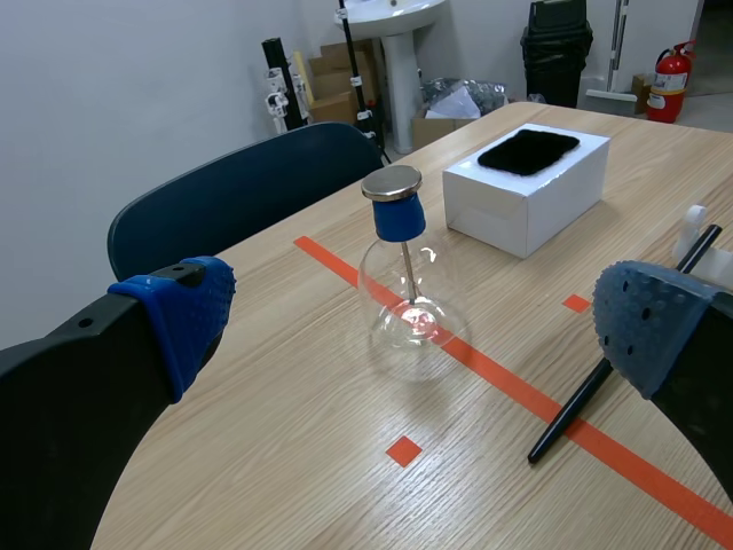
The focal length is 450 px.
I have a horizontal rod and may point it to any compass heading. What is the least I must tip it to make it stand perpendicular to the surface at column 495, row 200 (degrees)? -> approx. 0°
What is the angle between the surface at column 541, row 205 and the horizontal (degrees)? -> approx. 89°
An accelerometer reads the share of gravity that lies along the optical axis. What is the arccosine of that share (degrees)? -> approx. 53°
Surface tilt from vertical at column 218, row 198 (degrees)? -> approx. 37°
